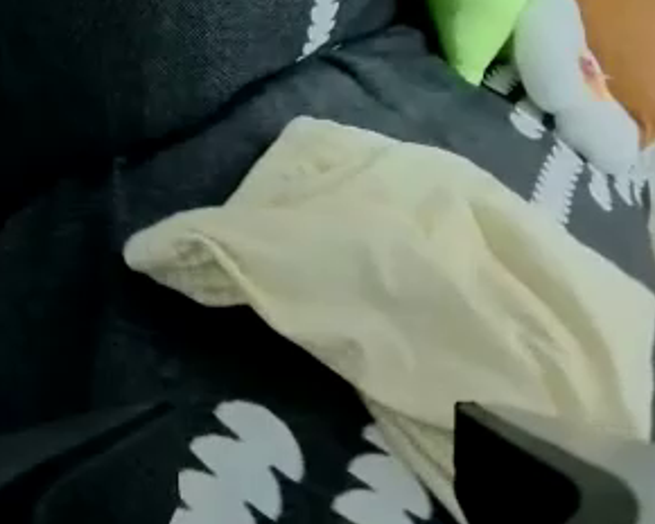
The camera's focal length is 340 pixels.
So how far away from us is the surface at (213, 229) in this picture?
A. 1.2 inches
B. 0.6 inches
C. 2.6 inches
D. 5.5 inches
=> D
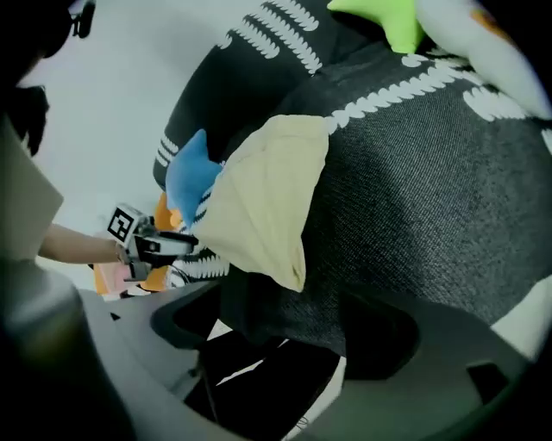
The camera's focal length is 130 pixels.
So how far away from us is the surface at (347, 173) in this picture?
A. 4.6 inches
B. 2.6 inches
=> A
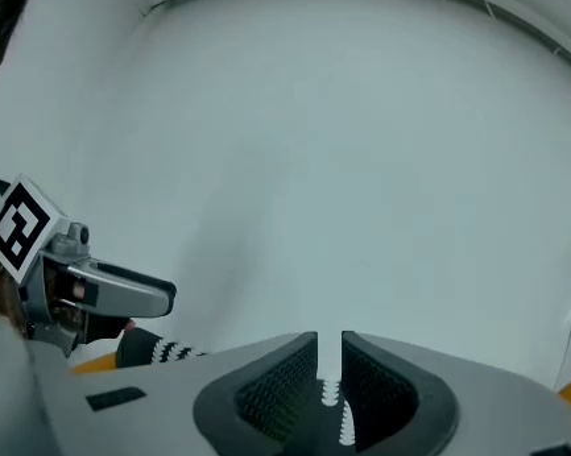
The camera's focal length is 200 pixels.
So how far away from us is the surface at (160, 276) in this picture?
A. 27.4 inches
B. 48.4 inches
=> A
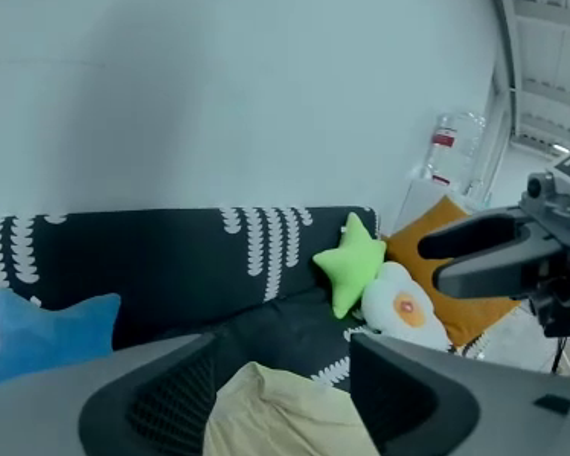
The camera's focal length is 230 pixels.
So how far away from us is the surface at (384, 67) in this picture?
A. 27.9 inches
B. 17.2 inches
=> A
